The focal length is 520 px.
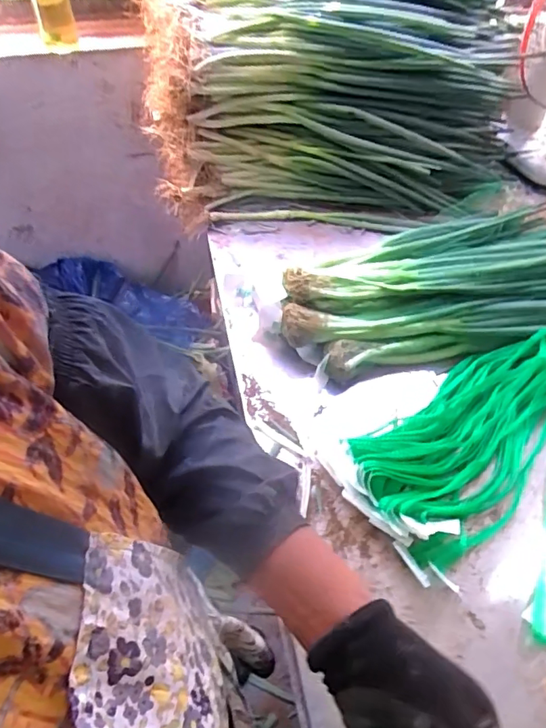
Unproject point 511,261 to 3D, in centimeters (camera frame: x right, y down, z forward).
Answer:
(38.5, -16.2, 84.1)

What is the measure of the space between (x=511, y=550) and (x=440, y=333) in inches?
13.60

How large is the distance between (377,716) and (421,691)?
0.115ft

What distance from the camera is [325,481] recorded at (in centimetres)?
72.7

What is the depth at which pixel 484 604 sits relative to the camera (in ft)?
2.07

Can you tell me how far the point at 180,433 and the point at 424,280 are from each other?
22.50 inches

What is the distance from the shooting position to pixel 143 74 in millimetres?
1061

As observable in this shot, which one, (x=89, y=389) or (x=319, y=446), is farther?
(x=319, y=446)

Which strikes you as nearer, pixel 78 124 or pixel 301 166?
pixel 301 166

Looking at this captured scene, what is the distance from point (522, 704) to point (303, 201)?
3.021 ft

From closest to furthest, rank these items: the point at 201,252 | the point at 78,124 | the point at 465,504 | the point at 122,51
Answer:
1. the point at 465,504
2. the point at 122,51
3. the point at 78,124
4. the point at 201,252

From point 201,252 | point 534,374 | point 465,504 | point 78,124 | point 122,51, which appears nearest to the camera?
point 465,504

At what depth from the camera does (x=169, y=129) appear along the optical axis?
3.363 feet

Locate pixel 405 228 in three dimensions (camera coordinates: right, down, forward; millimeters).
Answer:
(263, -264, 1037)

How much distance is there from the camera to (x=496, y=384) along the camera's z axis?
0.80 meters

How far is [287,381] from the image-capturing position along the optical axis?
2.757ft

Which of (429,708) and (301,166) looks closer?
(429,708)

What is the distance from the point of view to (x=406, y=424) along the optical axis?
2.465ft

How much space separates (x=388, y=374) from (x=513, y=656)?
1.409 ft

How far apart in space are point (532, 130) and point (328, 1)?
0.54 metres

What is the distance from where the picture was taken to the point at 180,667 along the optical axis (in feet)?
0.93

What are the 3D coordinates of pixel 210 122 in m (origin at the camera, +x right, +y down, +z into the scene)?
(-0.116, -0.449, 0.997)

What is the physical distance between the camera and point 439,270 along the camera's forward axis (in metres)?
0.85
